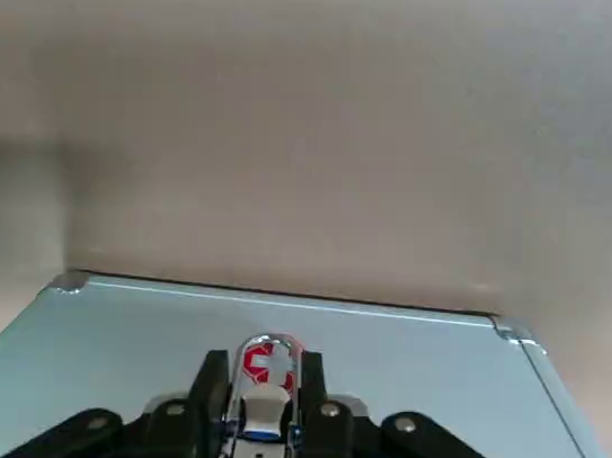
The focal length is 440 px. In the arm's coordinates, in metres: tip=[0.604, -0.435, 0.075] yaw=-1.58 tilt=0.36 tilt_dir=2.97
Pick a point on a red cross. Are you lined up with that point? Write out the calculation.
Red cross: pixel (263, 360)
Spot straight below the gripper: (266, 375)
Offset right in the image: about -0.004 m
Offset up in the image: about -0.010 m (measured parallel to the ground, though from here the point appears above the landing spot)
Image right, in the arm's axes = (cos(yaw), sin(yaw)) = (cos(-1.58), sin(-1.58)) = (-0.009, -1.000)
Image up, in the arm's axes = (-sin(yaw), cos(yaw)) = (1.000, -0.009)
Move = offset right * image right + offset up * image up = -0.004 * (-0.009, -1.000) + (-0.010) * (1.000, -0.009) = (-0.010, 0.004) m
Goal = tip + move = (0.604, -0.435) + (-0.010, 0.004) = (0.594, -0.431) m
Length of the move = sqrt((-0.010)^2 + 0.004^2) = 0.011 m
Lined up (within 0.02 m)? 0.011 < 0.02, so yes
